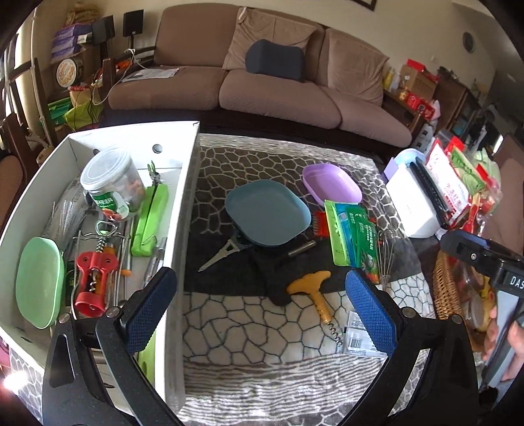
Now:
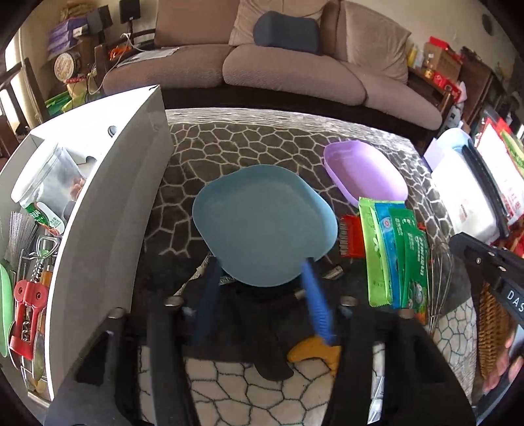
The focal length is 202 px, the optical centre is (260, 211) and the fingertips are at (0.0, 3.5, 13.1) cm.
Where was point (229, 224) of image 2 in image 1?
[247, 214]
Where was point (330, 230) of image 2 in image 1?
[306, 219]
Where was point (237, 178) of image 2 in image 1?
[248, 187]
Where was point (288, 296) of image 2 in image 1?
[284, 255]
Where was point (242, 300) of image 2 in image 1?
[258, 256]
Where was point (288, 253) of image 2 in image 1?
[282, 230]
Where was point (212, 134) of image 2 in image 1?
[224, 156]
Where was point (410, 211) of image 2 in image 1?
[363, 210]
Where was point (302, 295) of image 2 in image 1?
[292, 254]
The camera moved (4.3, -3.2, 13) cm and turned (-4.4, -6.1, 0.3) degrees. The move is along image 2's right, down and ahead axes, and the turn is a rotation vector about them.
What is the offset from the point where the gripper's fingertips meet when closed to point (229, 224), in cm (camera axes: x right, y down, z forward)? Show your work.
In image 1: (247, 214)
Lens distortion: small
Corrected for the turn = (247, 214) rotated by (4.4, 6.1, -0.3) degrees = (269, 198)
Parallax in x = 269 - 229 = 40 px
Pixels from centre = 269 - 260 = 9 px
Depth = (focal length * move right - pixels from centre * move ahead) / parallax = (202 * 4.3 - 9 * 13) / 40 = (868.6 - 117) / 40 = 751.6 / 40 = 18.8 cm
Right of the camera = (x - centre x) * depth / focal length = (229 - 260) * 18.8 / 202 = -2.9 cm
Down from the camera = (y - centre y) * depth / focal length = (224 - 211) * 18.8 / 202 = 1.2 cm
From the fingertips = (right, down, depth) - fingertips = (-2.9, 1.2, 18.8) - (0.0, 3.5, 13.1) = (-2.9, -2.3, 5.7) cm
Between the fingers? no
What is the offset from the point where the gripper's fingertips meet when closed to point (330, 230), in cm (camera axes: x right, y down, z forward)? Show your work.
In image 1: (306, 219)
Lens distortion: small
Corrected for the turn = (306, 219) rotated by (4.4, 6.1, -0.3) degrees = (329, 203)
Parallax in y = 203 - 230 = -27 px
Pixels from centre = 203 - 211 = -8 px
Depth = (focal length * move down - pixels from centre * move ahead) / parallax = (202 * (-3.2) - (-8) * 13) / (-27) = (-646.4 - (-104)) / (-27) = -542.4 / (-27) = 20.1 cm
Right of the camera ≈ 7.2 cm
Down from the camera ≈ 2.1 cm
From the fingertips = (right, down, depth) - fingertips = (7.2, 2.1, 20.1) - (0.0, 3.5, 13.1) = (7.2, -1.4, 7.0) cm
Between the fingers? no
